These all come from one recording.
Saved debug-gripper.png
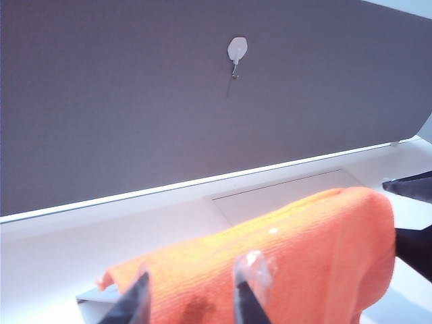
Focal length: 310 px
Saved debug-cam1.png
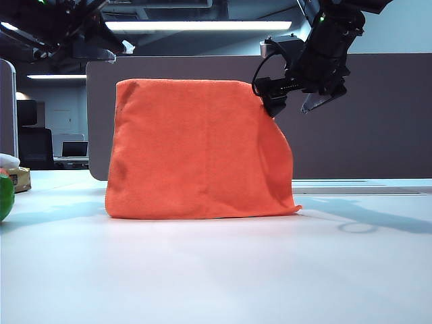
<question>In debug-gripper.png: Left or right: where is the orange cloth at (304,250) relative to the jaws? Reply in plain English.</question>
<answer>Pretty sure it's right.</answer>
